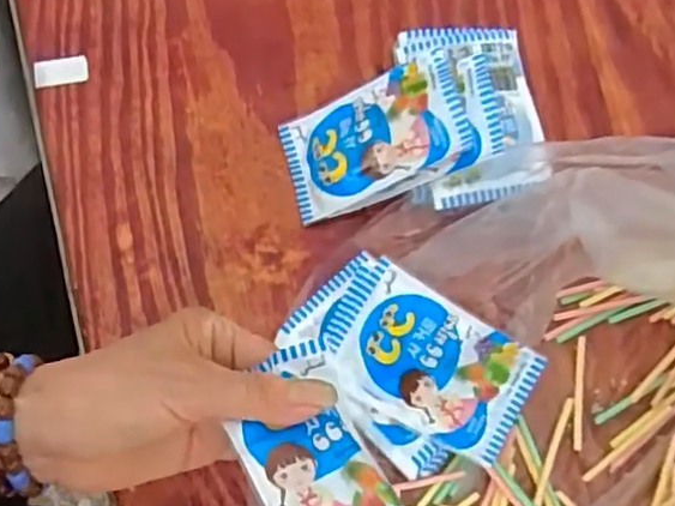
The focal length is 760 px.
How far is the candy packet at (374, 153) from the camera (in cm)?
43.1
